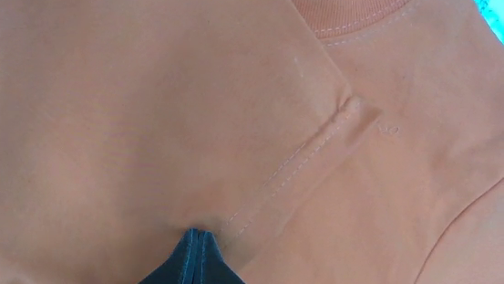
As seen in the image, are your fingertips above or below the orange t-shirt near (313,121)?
In the image, the fingertips are below the orange t-shirt near (313,121).
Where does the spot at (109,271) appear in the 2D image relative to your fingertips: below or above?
In the 2D image, the spot at (109,271) is below the fingertips.
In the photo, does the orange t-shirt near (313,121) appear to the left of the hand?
No
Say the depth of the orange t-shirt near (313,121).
Depth: 170 mm.
